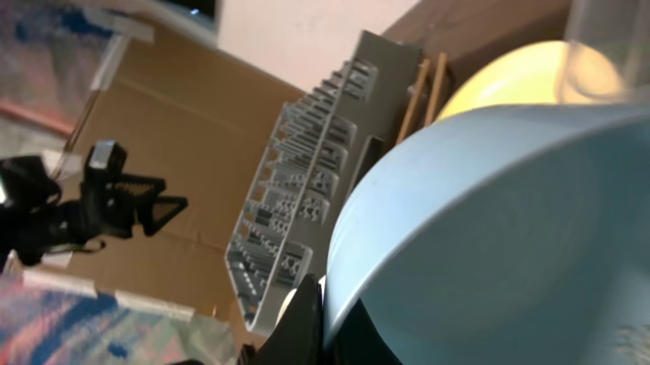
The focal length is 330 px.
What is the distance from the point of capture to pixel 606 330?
114 mm

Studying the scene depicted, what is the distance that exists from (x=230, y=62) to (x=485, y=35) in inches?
34.60

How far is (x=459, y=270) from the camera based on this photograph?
5.19 inches

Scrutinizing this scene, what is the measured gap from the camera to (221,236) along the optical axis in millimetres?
1056

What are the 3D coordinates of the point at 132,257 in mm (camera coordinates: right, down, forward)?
(-559, 225, 966)

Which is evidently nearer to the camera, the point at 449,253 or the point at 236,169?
the point at 449,253

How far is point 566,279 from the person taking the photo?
0.122 metres

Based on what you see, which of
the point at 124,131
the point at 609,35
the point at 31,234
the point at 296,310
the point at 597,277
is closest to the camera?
the point at 296,310

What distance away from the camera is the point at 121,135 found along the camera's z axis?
961 mm

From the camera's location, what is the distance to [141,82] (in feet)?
3.218

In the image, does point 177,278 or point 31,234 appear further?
point 177,278

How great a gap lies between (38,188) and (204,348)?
2.651ft

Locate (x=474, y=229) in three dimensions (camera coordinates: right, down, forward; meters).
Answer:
(0.059, 0.019, 0.127)

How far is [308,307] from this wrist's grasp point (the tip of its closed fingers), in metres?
0.025

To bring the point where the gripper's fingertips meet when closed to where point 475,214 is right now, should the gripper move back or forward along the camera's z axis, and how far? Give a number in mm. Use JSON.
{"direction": "forward", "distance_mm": 29}

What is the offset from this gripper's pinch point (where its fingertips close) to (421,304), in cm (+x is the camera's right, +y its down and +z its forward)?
(4.0, 1.5, 3.8)

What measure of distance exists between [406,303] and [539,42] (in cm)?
28.5

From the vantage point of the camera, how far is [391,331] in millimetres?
129

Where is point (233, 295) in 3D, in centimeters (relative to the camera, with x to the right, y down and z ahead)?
(-28.9, 37.2, 106.6)

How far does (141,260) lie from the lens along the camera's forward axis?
97.3cm

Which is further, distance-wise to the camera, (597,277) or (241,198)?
(241,198)

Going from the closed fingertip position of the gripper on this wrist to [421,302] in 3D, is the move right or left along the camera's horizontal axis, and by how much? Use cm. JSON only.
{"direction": "right", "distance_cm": 4.0}

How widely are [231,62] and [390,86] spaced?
0.746m

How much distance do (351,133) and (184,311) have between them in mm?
856

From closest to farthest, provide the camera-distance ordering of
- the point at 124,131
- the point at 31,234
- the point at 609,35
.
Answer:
the point at 609,35
the point at 31,234
the point at 124,131

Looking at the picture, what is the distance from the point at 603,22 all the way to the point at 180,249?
107.0 centimetres

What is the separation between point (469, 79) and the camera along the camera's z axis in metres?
0.366
